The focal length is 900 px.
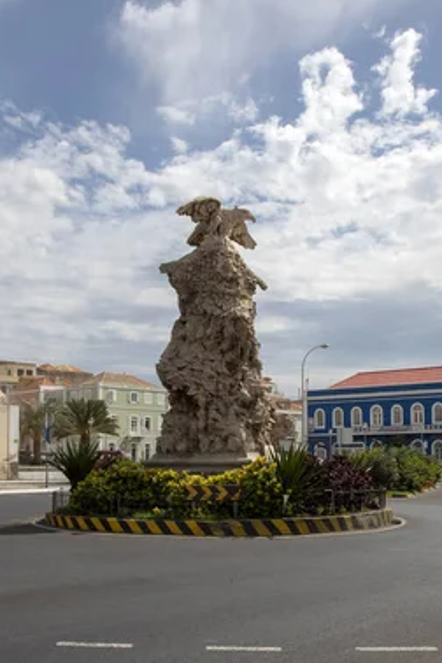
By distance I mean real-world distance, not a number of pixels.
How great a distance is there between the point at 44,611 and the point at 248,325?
12732 mm

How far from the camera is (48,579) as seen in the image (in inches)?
438

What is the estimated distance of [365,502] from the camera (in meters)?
18.4

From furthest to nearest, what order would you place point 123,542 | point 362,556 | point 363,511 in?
point 363,511 → point 123,542 → point 362,556

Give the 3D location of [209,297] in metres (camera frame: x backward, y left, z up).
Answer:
(-21.18, 0.27, 0.80)

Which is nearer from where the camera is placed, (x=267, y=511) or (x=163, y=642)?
(x=163, y=642)

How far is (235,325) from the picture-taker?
2086 cm

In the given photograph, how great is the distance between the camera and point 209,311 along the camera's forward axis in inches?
828

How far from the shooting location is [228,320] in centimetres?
2079

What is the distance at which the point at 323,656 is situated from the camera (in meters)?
6.80

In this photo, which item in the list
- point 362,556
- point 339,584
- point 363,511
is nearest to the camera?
point 339,584

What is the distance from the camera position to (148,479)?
1795 centimetres

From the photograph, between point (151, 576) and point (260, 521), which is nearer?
point (151, 576)

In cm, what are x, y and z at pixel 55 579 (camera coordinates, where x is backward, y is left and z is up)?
(-1112, 207, -310)

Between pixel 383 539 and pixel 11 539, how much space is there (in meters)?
6.67

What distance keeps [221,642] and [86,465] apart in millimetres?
13280

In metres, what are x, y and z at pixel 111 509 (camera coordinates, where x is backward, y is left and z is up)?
(-18.08, 2.22, -3.60)

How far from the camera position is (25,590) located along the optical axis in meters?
10.3

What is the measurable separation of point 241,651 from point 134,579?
432 centimetres

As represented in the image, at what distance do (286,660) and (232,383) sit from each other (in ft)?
46.3

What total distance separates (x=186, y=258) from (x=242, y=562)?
1041cm

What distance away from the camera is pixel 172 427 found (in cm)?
2112

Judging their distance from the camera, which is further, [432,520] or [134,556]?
[432,520]
